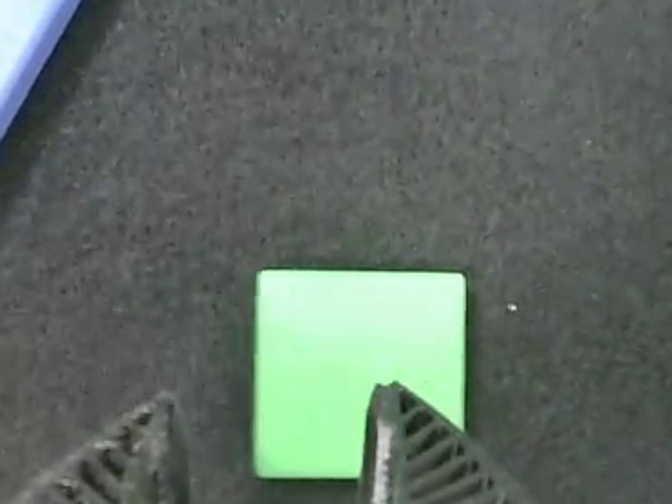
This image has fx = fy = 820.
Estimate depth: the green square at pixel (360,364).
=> 14.0 centimetres.
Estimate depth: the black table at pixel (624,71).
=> 15.9 centimetres.
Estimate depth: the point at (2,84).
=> 13.8 centimetres.
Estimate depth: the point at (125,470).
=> 10.1 centimetres.
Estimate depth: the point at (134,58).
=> 15.0 centimetres.
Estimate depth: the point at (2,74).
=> 13.8 centimetres.
